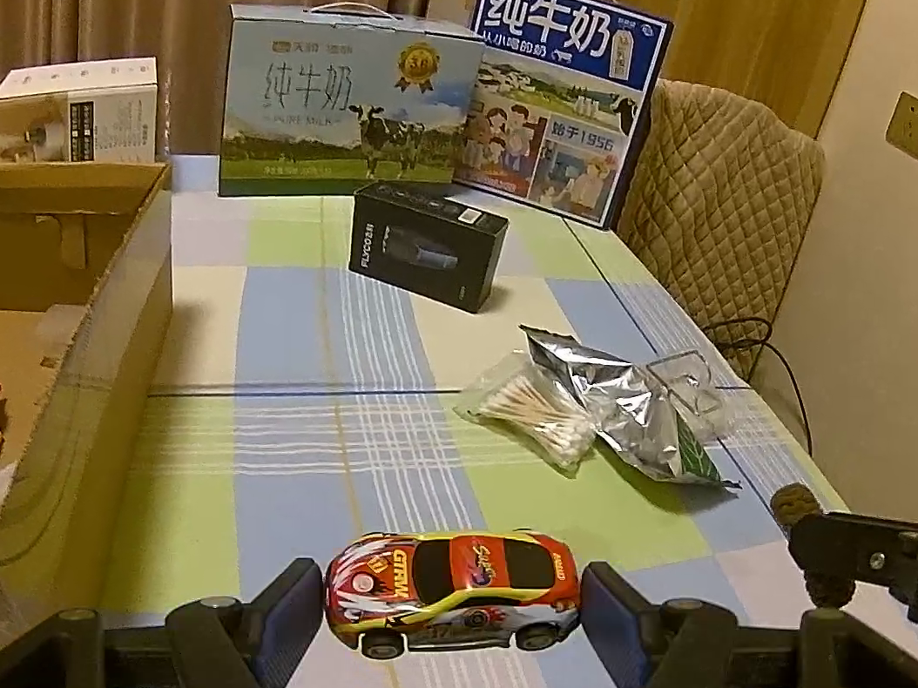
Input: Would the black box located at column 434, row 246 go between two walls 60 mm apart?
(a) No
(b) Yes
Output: a
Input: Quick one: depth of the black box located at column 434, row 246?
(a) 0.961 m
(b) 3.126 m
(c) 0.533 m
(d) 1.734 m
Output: c
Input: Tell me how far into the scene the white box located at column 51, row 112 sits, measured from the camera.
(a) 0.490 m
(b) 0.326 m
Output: a
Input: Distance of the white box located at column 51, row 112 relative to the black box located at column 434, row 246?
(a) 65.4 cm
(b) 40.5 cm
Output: b
